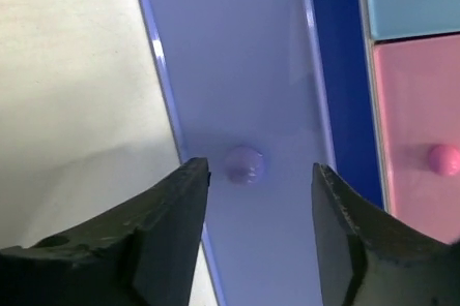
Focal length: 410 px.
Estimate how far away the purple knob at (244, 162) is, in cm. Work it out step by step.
Real size: about 1.8 cm
Endpoints: (244, 146), (244, 184)
Size in pixels = 184 - 146 = 38 px
Depth = focal length * real size / size in pixels = 410 * 1.8 / 38 = 19.4 cm
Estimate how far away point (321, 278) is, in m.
0.12
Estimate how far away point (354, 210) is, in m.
0.10
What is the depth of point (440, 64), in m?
0.23
